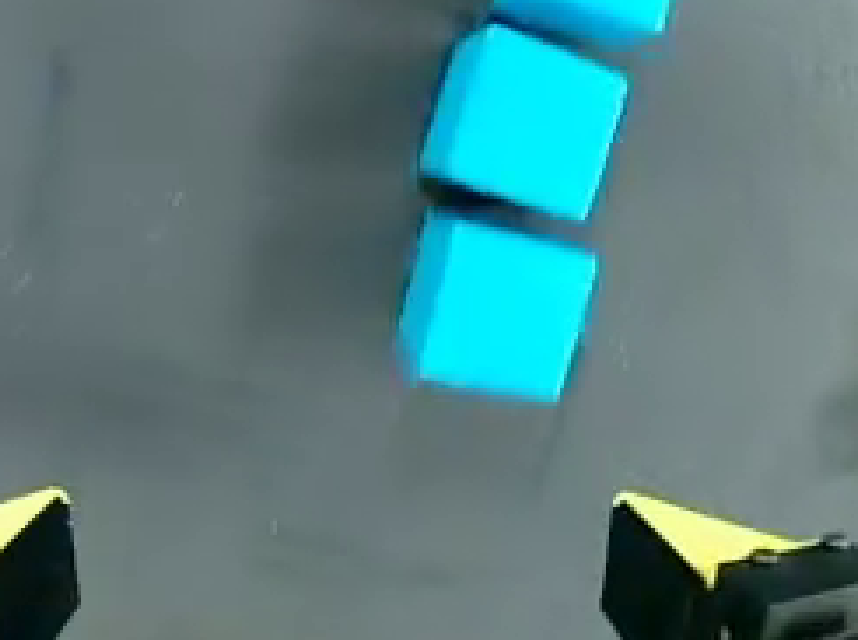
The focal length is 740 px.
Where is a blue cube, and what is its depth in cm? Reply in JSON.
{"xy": [495, 309], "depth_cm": 13.9}
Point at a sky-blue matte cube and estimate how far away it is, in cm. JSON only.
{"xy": [527, 117], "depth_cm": 13.4}
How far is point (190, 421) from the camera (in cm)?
17.0
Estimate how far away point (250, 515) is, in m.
0.174
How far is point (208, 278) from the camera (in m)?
0.165
